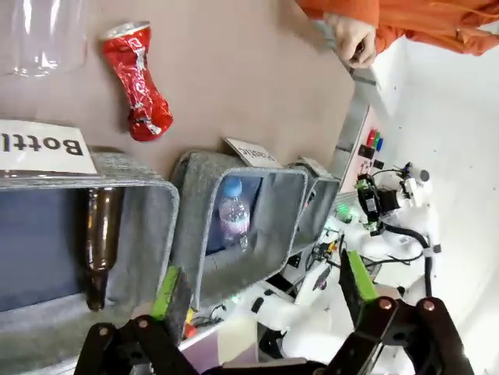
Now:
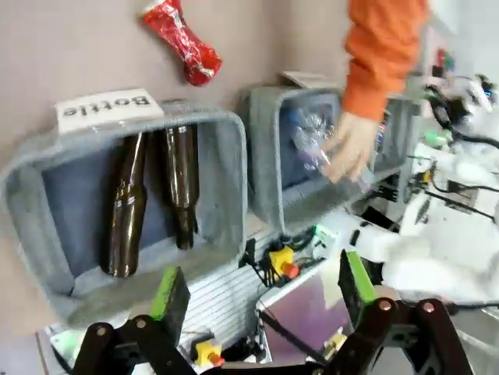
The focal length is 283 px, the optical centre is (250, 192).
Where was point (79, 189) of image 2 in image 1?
out of view
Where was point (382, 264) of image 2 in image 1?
[282, 333]
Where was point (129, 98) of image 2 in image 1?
[60, 140]
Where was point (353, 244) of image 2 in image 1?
[255, 310]
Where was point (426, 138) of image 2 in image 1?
[337, 212]
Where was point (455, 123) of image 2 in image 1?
[383, 214]
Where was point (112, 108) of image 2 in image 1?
[39, 149]
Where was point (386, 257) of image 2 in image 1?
[286, 327]
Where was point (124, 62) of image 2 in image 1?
[67, 89]
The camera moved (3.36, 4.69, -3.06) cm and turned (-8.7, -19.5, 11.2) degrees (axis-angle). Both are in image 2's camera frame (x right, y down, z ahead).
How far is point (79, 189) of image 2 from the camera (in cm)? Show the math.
In image 1: out of view, so can't triangulate
Estimated depth ≈ 30.2 cm
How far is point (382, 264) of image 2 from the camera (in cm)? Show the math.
In image 1: (282, 333)
Lens distortion: too large to triangulate
Estimated depth ≈ 85.9 cm
